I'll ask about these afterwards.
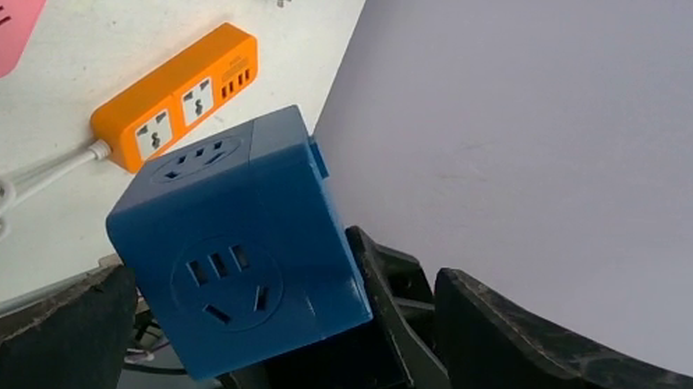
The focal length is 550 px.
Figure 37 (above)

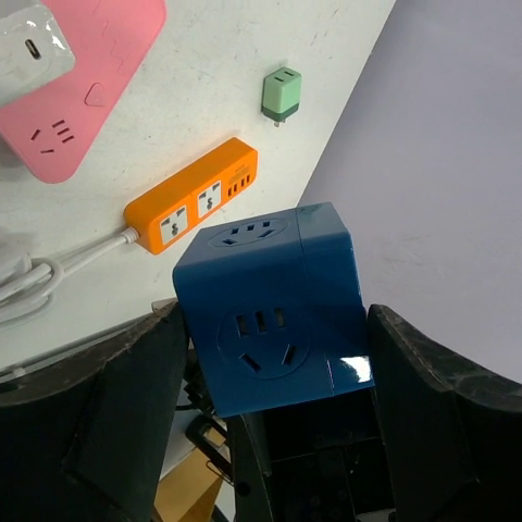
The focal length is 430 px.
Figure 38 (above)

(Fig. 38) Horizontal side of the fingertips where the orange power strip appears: left
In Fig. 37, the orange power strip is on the left.
